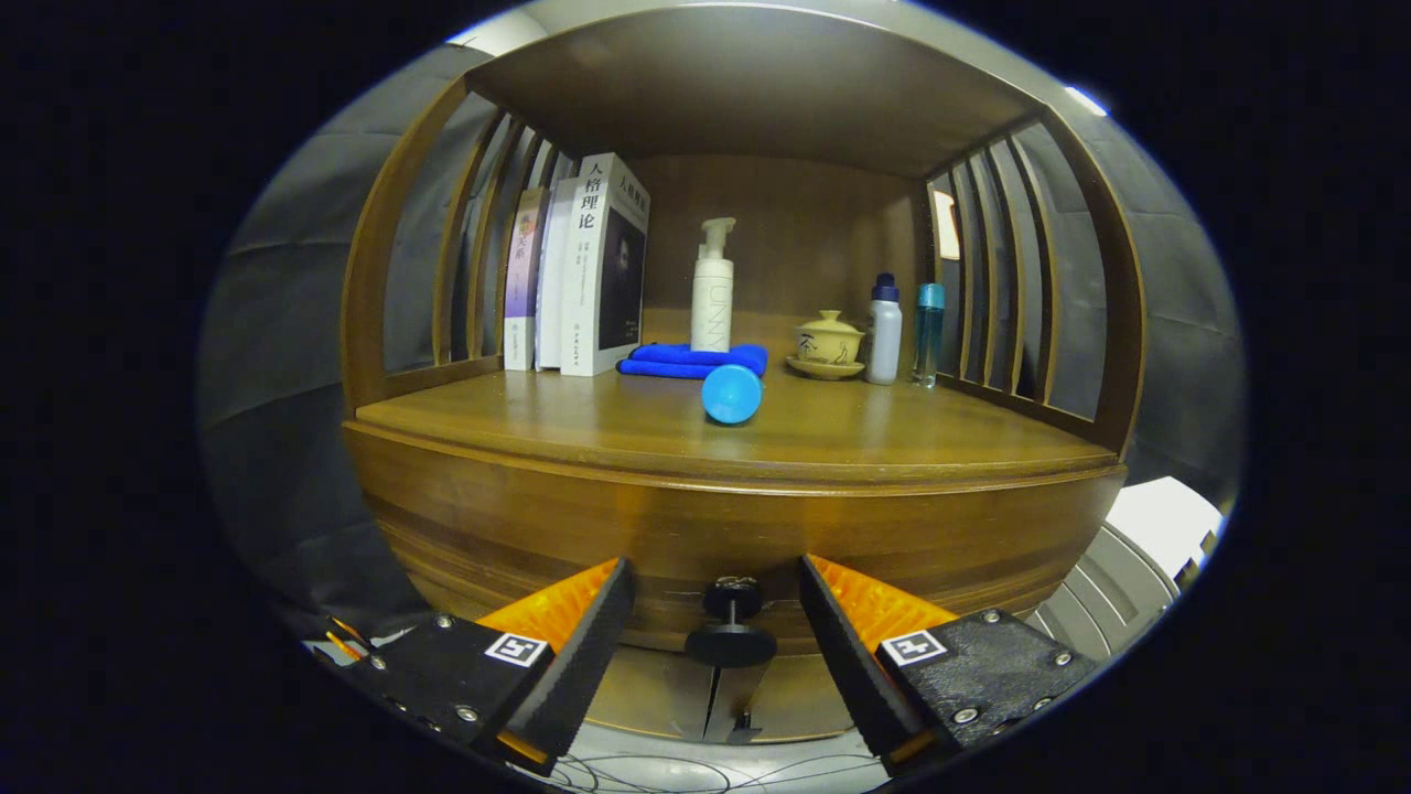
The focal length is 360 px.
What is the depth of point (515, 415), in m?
0.184
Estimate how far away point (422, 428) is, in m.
0.148
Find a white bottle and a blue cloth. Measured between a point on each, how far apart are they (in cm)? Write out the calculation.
White bottle: pixel (712, 288), depth ≈ 35.7 cm
Blue cloth: pixel (658, 360), depth ≈ 34.3 cm
Gap across the image ≈ 10.4 cm
Depth gap = 35.7 − 34.3 = 1.4 cm
Total distance = √(gap across the image² + depth gap²) = √(10.4² + 1.4²) = 10.5 cm
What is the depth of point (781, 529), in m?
0.137
